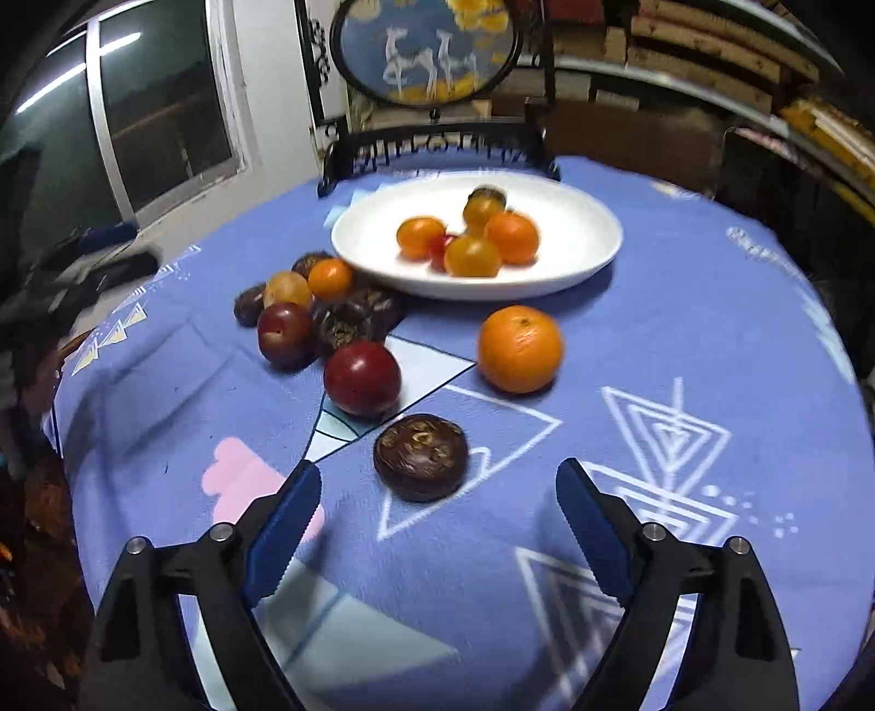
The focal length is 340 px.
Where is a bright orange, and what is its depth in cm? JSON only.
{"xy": [520, 349], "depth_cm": 15.4}
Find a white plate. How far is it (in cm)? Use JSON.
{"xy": [581, 235], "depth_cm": 27.2}
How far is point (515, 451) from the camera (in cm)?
15.2
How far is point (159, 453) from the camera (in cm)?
15.6
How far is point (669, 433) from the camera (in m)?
0.15
